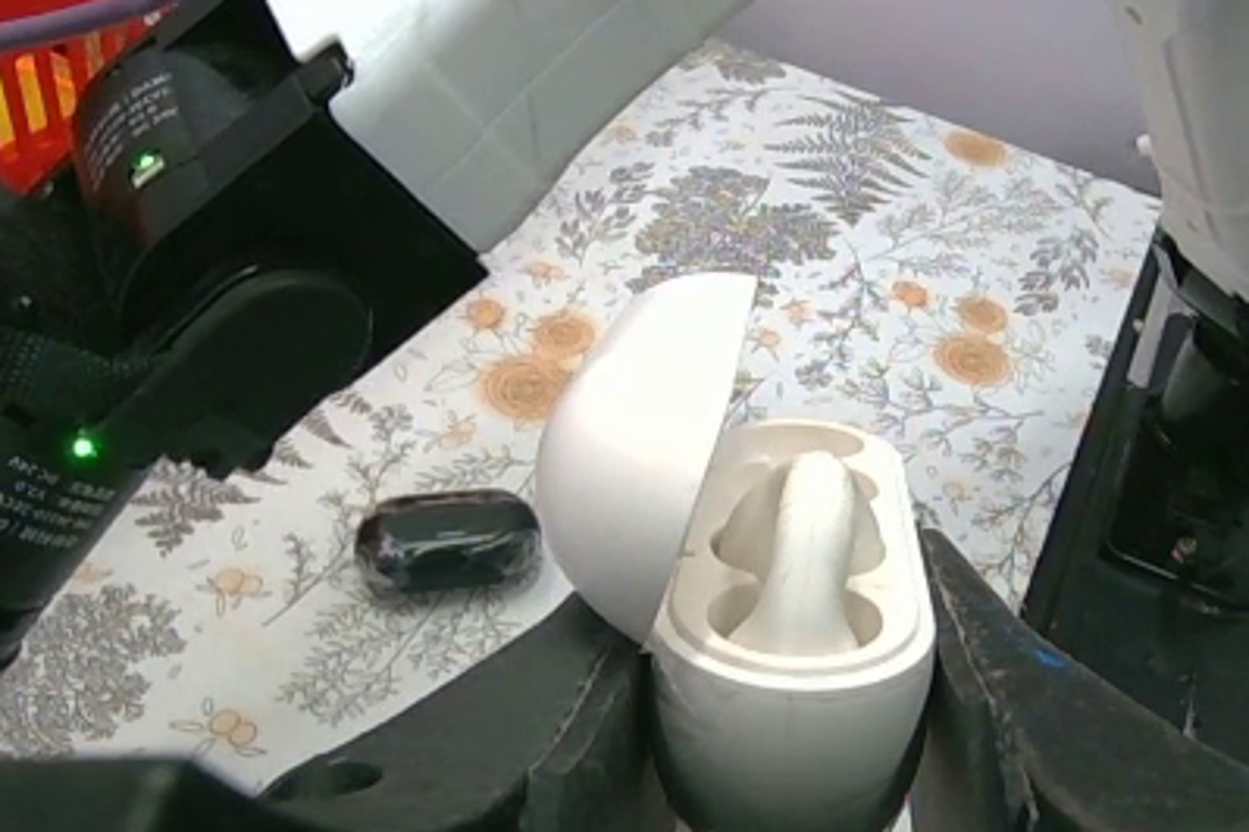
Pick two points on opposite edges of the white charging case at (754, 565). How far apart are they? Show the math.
Physical span ≈ 4.9 cm
Endpoints: (630, 310), (882, 827)
Apparent span = √((882 − 630)² + (827 − 310)²) = 575 px
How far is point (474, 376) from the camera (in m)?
0.549
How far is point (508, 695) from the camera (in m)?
0.091
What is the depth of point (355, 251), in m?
0.245
